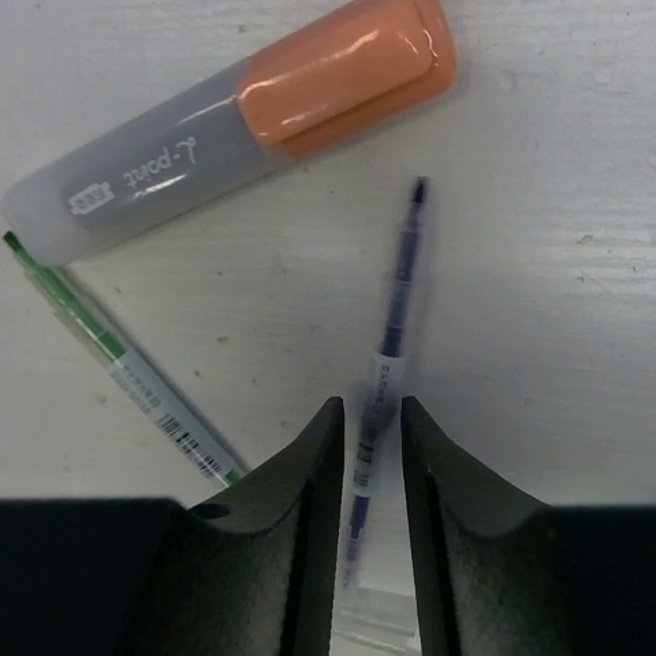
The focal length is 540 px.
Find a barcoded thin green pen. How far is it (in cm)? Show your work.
Pixel: (144, 383)
Edge pixels: (108, 370), (134, 346)
Size in pixels = sqrt((134 - 108)^2 + (370 - 346)^2) = 35 px
Actual size ≈ 1.0 cm
Depth = focal length * actual size / size in pixels = 540 * 1.0 / 35 = 15.4 cm
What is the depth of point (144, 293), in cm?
15.4
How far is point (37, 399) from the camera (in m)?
0.175
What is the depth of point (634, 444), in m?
0.152
